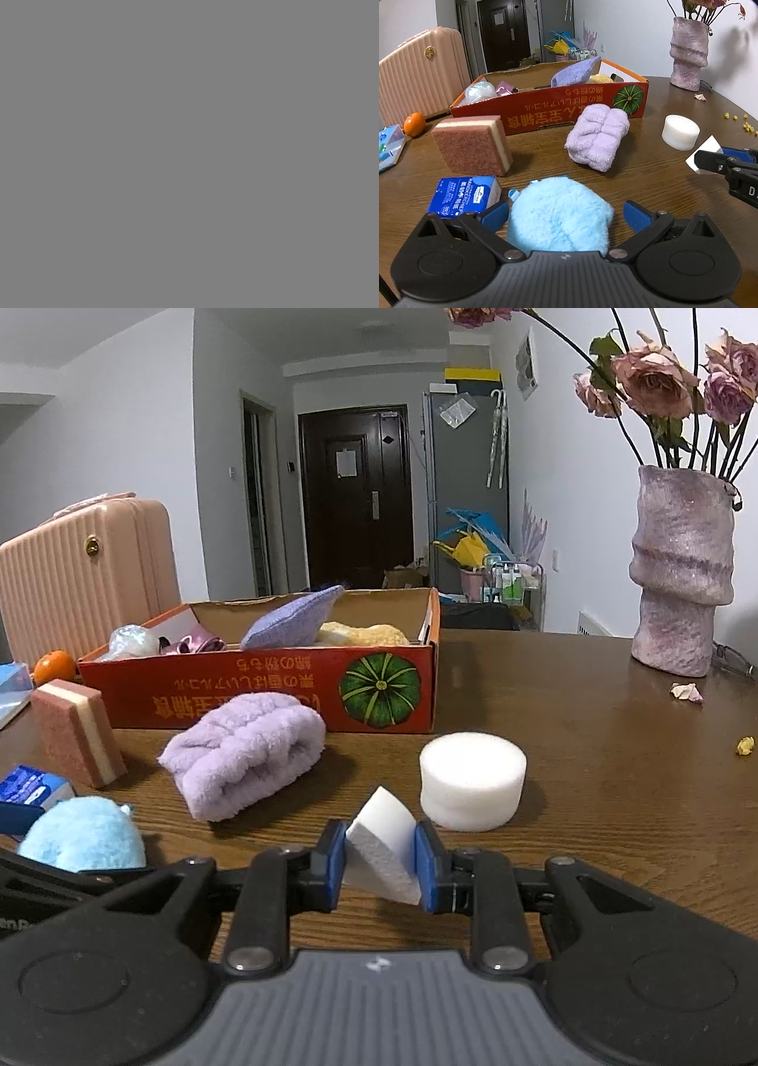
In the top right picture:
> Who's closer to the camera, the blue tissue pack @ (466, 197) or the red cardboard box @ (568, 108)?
the blue tissue pack
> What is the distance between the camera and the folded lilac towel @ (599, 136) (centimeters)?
19.3 centimeters
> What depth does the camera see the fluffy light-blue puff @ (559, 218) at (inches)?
4.9 inches
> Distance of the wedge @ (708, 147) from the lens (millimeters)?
143 millimeters
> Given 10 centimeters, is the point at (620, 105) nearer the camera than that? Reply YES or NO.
NO
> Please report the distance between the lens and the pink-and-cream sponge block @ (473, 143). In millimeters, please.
176 millimeters
